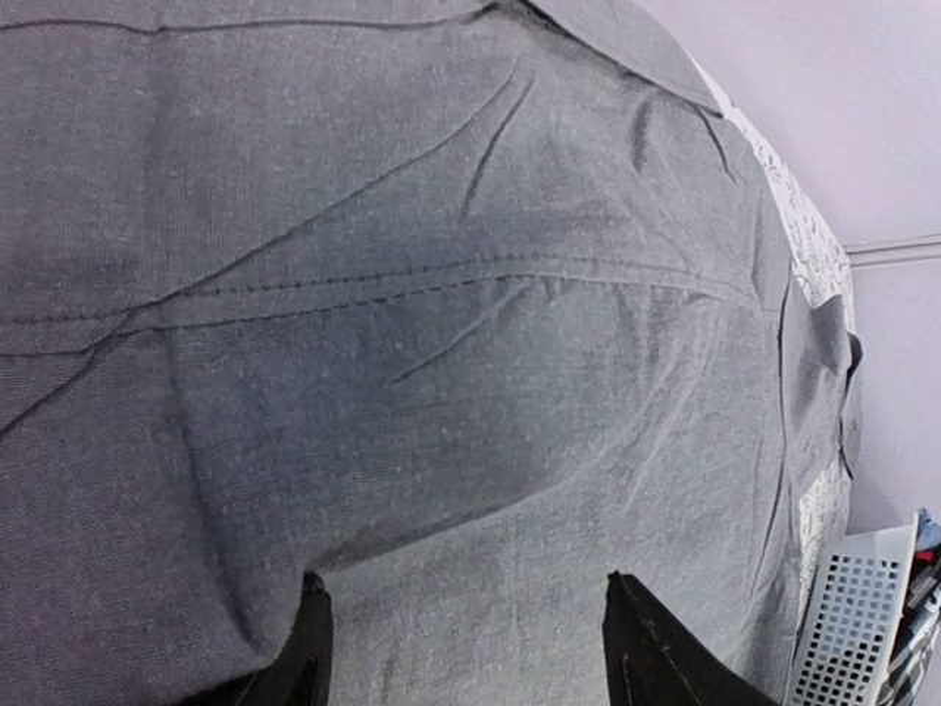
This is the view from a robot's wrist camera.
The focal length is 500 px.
What's the distance to the grey cloth at pixel x=393, y=300 from the camera position? 11 cm
Teleop question: on the wrist feed, do I drive up or down to aim at the grey cloth at pixel x=393, y=300? up
Is the grey cloth at pixel x=393, y=300 sitting left or right of the fingertips? left
